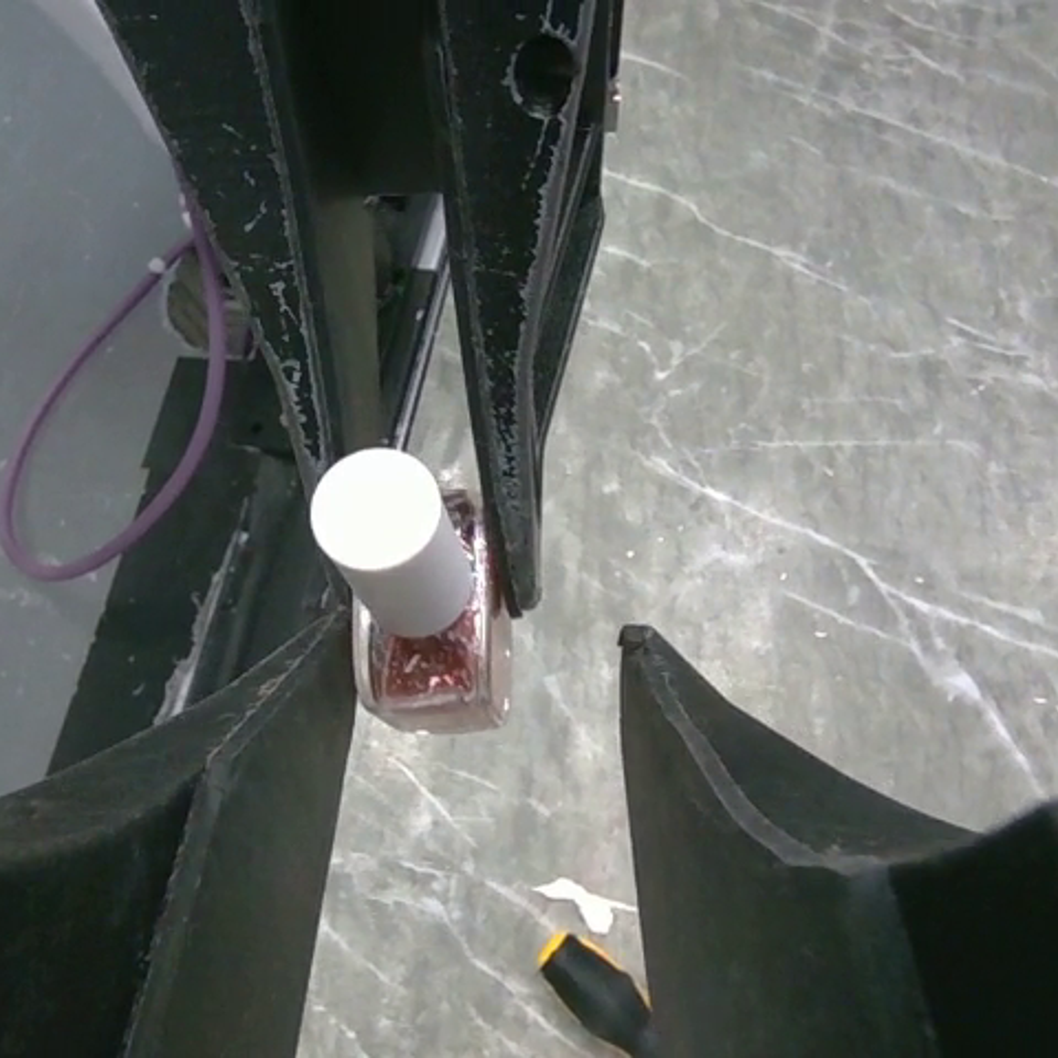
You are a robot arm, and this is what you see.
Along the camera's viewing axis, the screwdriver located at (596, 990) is 35 cm out.
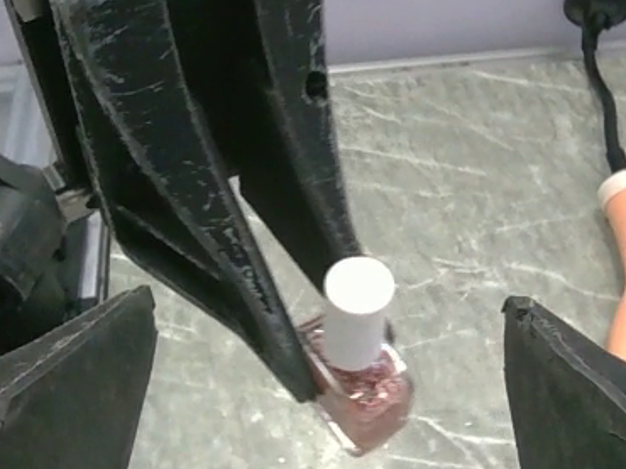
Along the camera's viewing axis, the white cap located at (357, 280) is 17 cm out.
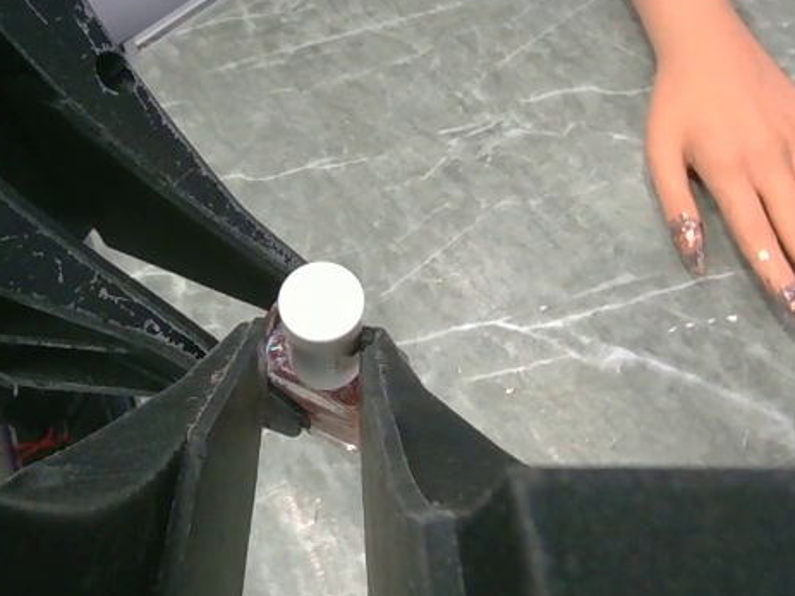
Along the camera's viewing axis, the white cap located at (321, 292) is 13 cm out.
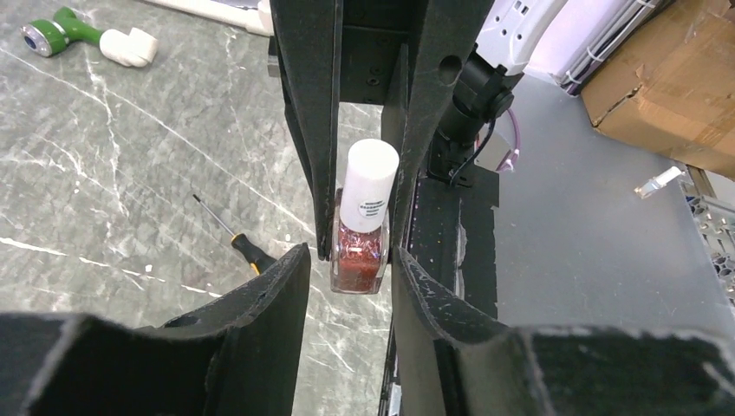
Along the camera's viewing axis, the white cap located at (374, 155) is 11 cm out.
